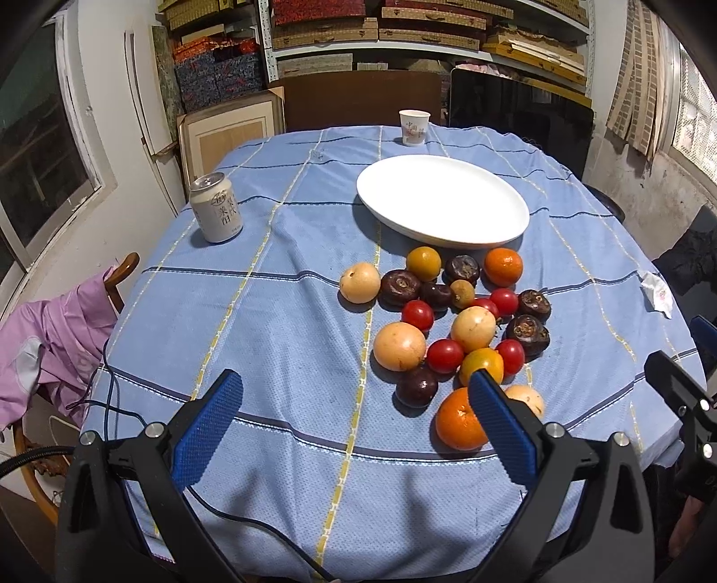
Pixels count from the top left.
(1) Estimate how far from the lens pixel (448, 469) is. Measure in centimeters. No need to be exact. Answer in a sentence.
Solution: The distance from the camera to pixel (448, 469) is 17 centimeters.
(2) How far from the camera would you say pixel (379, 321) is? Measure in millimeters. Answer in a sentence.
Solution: Along the camera's viewing axis, pixel (379, 321) is 266 millimeters out.
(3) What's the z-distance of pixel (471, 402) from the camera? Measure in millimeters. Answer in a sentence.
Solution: From the lens, pixel (471, 402) is about 104 millimeters away.
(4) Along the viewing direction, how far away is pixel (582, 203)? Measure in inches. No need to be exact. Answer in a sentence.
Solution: Pixel (582, 203) has a depth from the camera of 16 inches.
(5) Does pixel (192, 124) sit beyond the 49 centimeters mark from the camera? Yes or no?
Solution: yes
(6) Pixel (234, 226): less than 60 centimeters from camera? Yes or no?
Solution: yes
